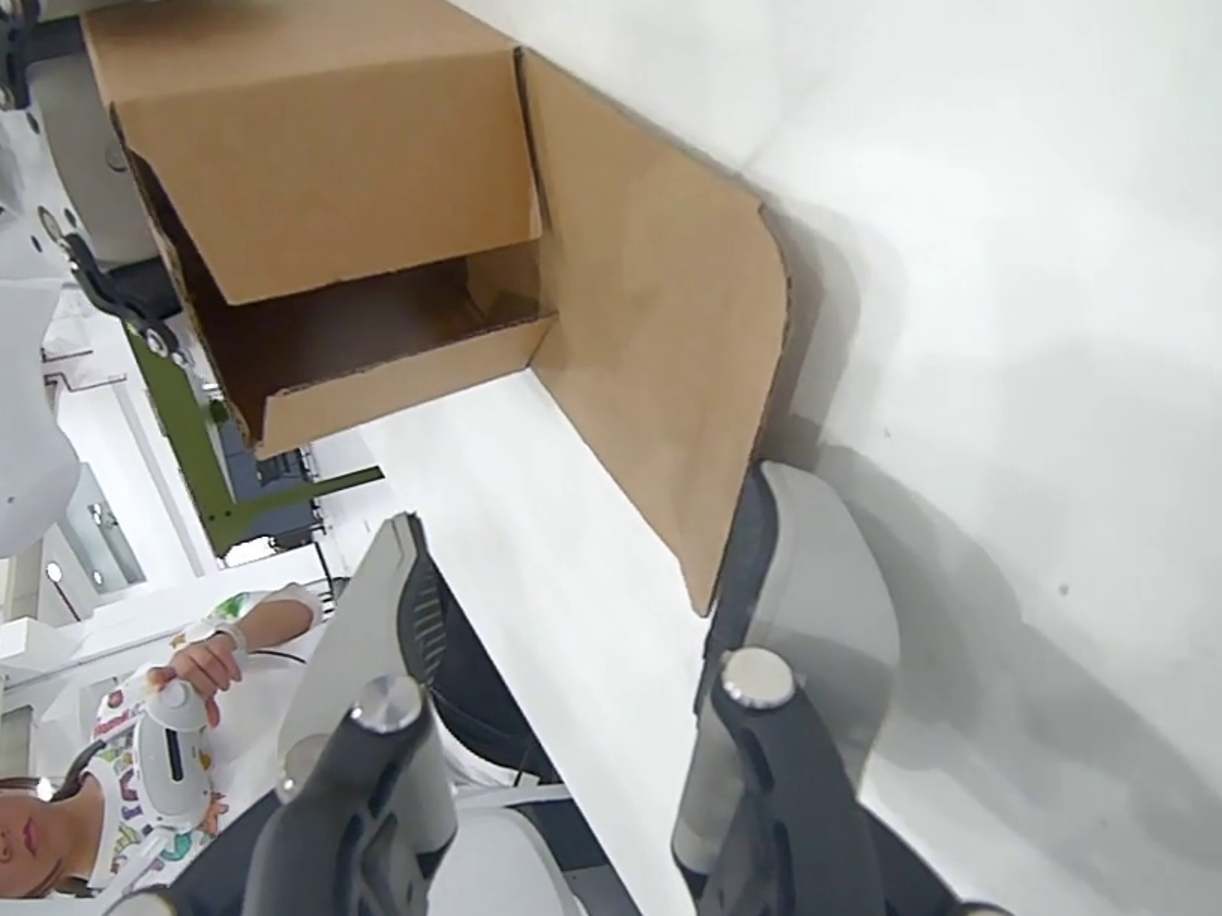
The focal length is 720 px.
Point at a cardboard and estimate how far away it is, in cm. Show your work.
Location: (390, 207)
Edges: (358, 423), (497, 33)
Size in the image = √((497 − 358)² + (423 − 33)²) = 414 px
Physical size ≈ 8.9 cm
Depth = focal length × physical size ÷ size in the image = 720 × 8.9 ÷ 414 = 15.5 cm
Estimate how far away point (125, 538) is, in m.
5.261
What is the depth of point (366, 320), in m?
0.183
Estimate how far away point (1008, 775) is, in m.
0.095
